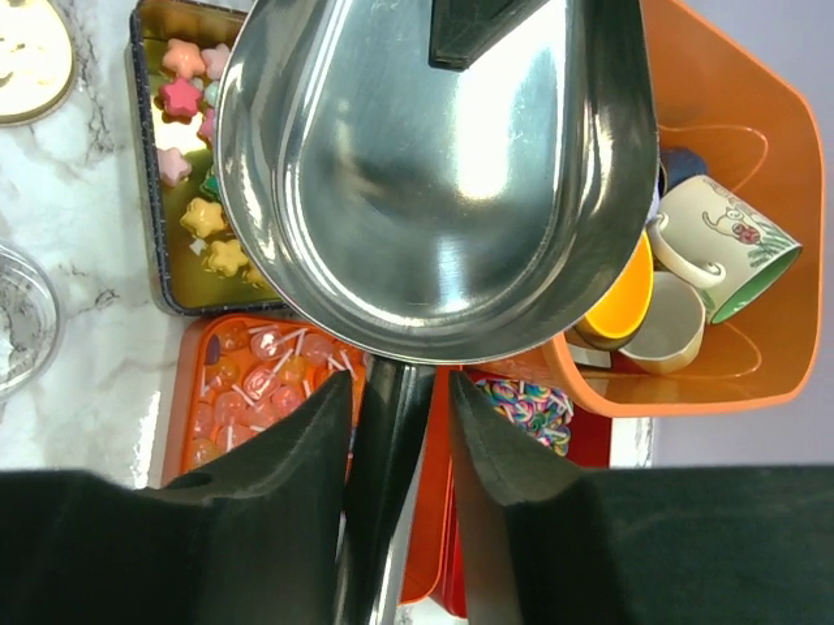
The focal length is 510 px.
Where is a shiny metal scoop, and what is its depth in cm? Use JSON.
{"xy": [441, 215], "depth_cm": 16.0}
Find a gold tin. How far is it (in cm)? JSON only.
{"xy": [186, 289], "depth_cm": 31.8}
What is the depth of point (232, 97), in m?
0.138
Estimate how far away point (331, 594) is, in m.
0.100
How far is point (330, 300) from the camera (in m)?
0.145
